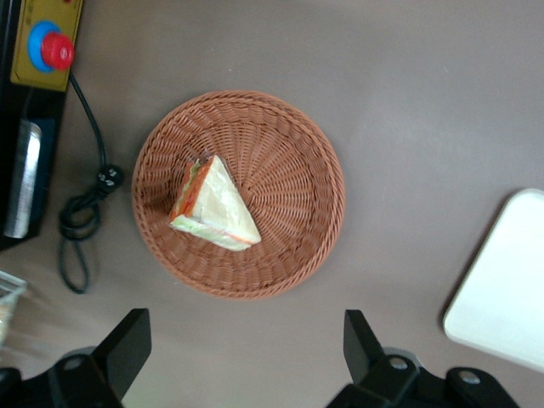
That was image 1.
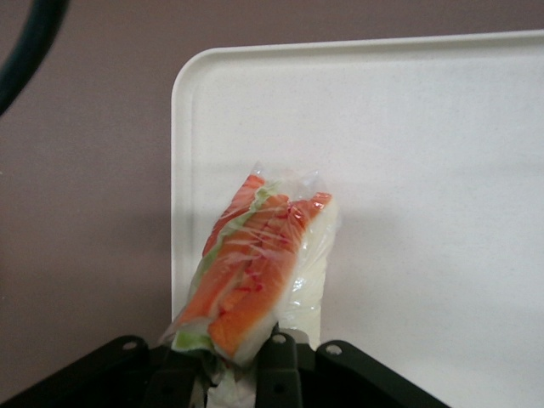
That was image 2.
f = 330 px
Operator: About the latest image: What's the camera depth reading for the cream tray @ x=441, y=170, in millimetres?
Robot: 209
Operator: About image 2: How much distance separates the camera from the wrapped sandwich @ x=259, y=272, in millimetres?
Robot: 124
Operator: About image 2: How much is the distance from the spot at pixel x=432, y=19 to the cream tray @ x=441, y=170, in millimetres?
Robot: 94
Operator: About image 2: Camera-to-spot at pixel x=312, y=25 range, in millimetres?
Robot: 219
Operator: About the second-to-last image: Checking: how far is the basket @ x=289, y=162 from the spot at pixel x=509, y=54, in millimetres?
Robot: 336
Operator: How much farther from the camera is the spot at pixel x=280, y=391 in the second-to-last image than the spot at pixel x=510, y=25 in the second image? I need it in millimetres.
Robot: 395
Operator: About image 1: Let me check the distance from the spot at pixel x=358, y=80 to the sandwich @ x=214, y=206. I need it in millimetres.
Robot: 267
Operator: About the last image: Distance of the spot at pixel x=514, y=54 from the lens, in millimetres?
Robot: 194
